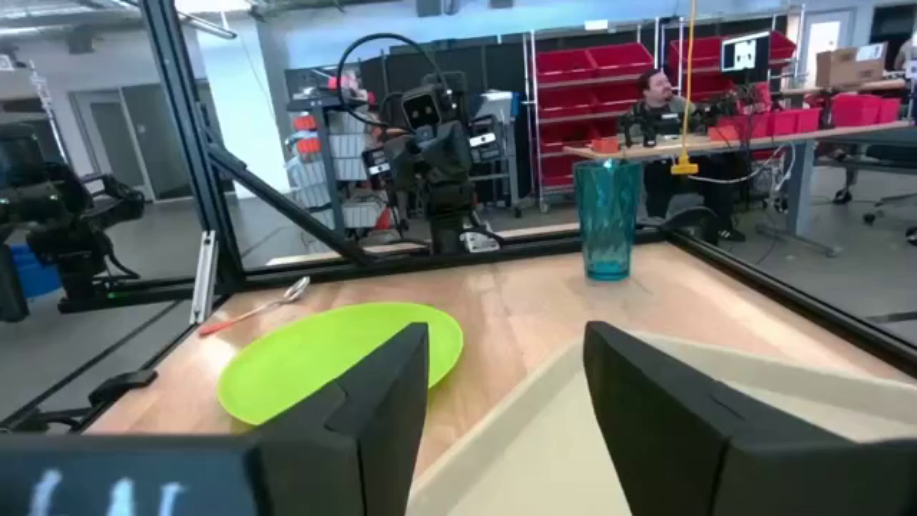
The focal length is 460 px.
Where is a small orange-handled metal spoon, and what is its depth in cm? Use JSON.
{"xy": [294, 293], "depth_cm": 70.4}
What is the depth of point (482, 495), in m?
0.300
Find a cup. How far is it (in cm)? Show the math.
Pixel: (606, 179)
Endpoints: (597, 280), (608, 161)
Size in the image = √((608 − 597)² + (280 − 161)²) = 120 px
Real size ≈ 15.9 cm
Depth = focal length × real size / size in the image = 460 × 15.9 / 120 = 61.0 cm
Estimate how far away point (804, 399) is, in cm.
36.1
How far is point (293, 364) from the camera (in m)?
0.490
